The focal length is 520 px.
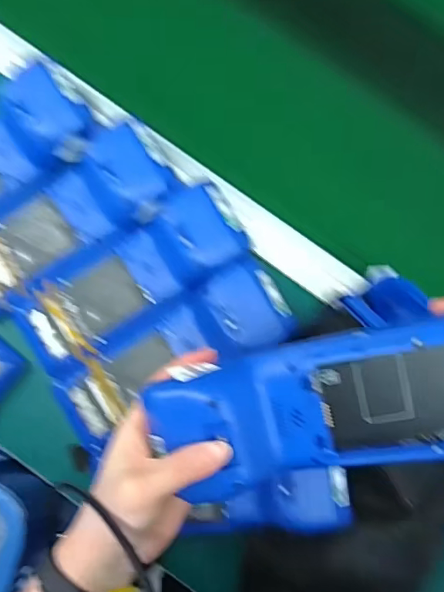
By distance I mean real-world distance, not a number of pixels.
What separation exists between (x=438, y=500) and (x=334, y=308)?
0.634 feet

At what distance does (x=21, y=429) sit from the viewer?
18.58 inches

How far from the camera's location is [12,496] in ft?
1.189

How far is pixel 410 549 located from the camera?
0.425 metres

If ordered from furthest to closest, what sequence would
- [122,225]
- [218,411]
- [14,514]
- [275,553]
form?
[122,225], [275,553], [14,514], [218,411]

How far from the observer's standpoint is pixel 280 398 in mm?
306

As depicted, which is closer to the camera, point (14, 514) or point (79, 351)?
point (14, 514)

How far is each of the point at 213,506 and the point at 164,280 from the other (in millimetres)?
209

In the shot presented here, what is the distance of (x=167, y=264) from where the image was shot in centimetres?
47.6

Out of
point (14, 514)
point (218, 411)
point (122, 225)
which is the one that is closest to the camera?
point (218, 411)

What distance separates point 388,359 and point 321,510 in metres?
0.169

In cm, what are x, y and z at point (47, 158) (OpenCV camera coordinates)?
(-16.4, -12.1, 49.4)

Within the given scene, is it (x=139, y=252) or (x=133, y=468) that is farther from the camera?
(x=139, y=252)

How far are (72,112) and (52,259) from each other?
0.434 feet

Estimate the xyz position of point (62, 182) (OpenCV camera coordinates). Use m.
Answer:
(-0.151, -0.100, 0.494)

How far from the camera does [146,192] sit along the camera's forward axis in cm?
47.1

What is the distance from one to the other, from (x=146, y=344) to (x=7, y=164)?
21.4 cm

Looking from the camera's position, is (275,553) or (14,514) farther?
(275,553)

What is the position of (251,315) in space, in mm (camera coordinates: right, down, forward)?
(24, 22, 451)

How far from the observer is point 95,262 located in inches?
19.25

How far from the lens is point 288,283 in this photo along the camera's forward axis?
1.636 feet

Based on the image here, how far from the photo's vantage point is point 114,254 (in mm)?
488

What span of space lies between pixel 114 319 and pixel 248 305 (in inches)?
5.11
